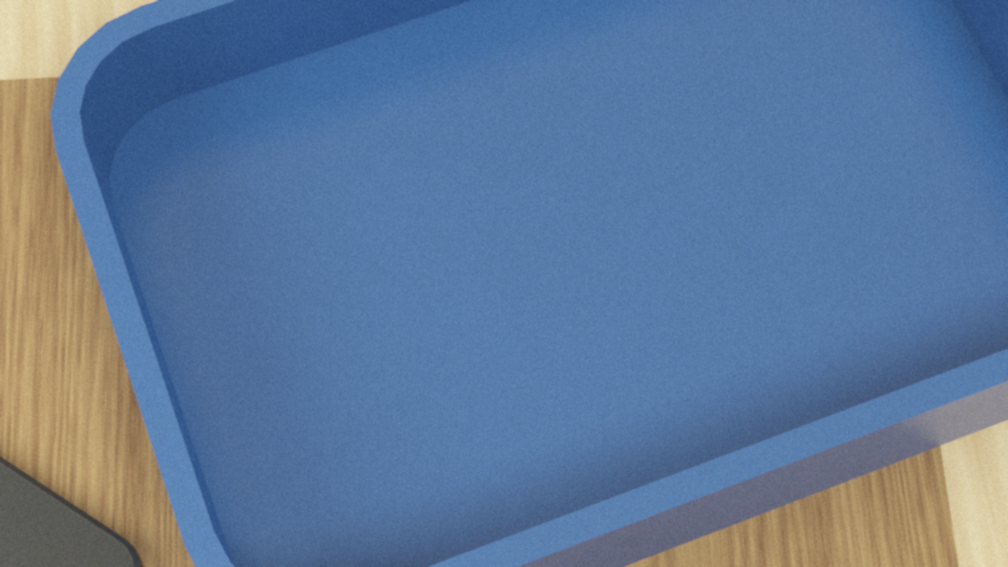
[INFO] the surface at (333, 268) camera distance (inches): 20.0
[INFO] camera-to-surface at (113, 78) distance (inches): 19.6
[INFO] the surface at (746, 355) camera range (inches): 19.6
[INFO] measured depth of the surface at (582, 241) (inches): 20.1
